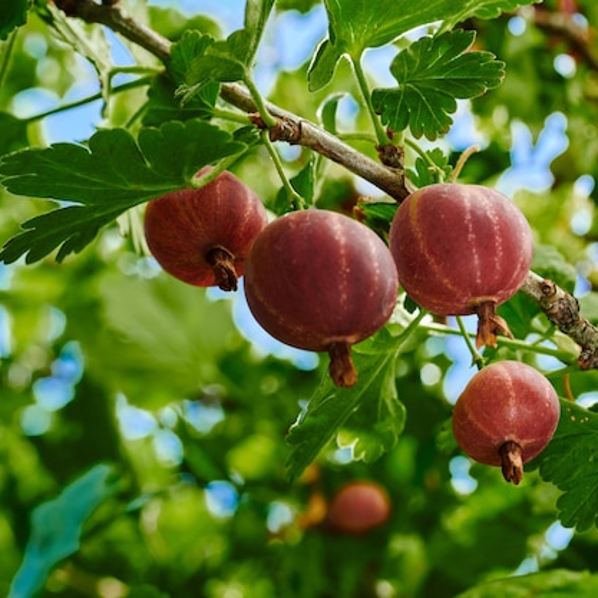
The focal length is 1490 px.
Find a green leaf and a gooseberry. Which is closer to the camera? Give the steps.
Green leaf: at (103, 181), depth ≈ 21.5 cm
Gooseberry: at (320, 284), depth ≈ 19.1 cm
Depths: 19.1 < 21.5
Closer: gooseberry
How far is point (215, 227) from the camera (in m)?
0.22
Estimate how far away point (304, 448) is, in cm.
23.6
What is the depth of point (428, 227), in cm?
20.1
